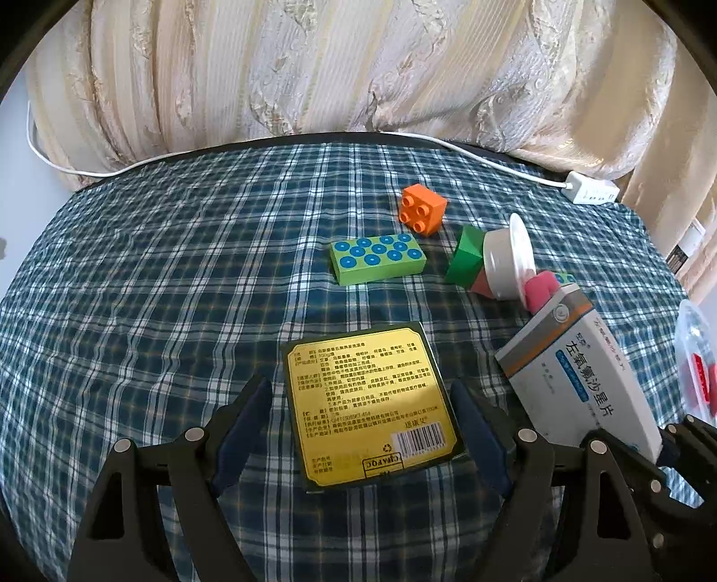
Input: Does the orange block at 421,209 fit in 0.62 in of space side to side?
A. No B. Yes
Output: A.
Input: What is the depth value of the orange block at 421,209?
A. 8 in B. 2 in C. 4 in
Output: A.
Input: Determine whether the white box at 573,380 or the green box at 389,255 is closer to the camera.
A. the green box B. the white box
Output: B.
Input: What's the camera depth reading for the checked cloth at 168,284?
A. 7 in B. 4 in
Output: A.
